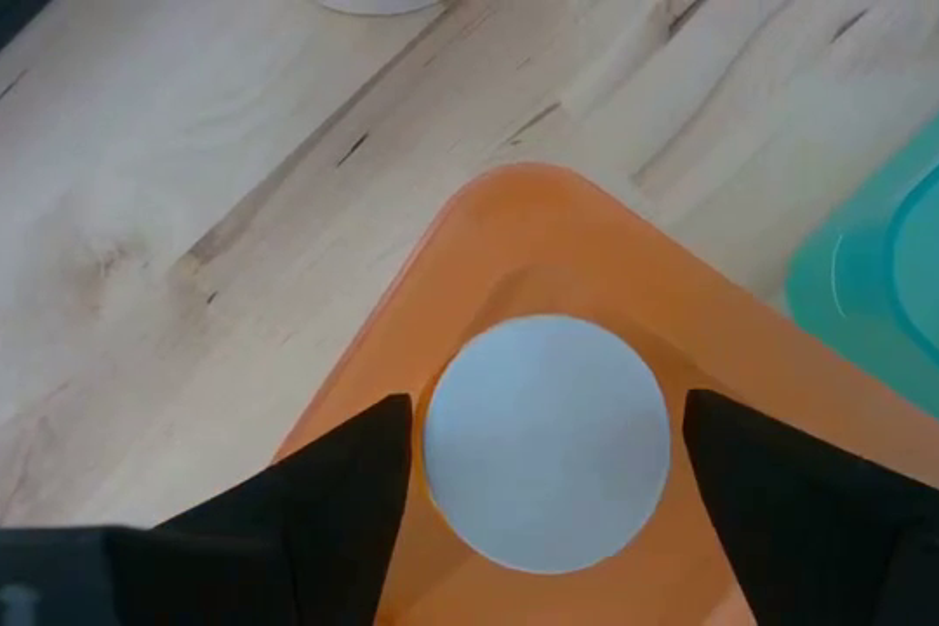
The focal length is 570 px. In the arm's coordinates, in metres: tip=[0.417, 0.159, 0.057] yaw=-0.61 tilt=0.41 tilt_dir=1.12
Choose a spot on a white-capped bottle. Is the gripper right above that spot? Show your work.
White-capped bottle: pixel (545, 440)
Where the gripper would land: (545, 416)
Gap right in the image ~ 0.000 m
Gap up in the image ~ -0.004 m
Image right, in the arm's axes = (cos(yaw), sin(yaw)) = (cos(-0.61), sin(-0.61)) = (0.820, -0.573)
Image up, in the arm's axes = (-sin(yaw), cos(yaw)) = (0.573, 0.820)
Move = gap right * image right + gap up * image up = 0.000 * (0.820, -0.573) + (-0.004) * (0.573, 0.820) = (-0.002, -0.003) m
New position = tip + move = (0.417, 0.159) + (-0.002, -0.003) = (0.415, 0.156) m
Distance to move = sqrt((-0.002)**2 + (-0.003)**2) = 0.004 m
Lined up (within 0.02 m)? 0.004 < 0.02, so yes
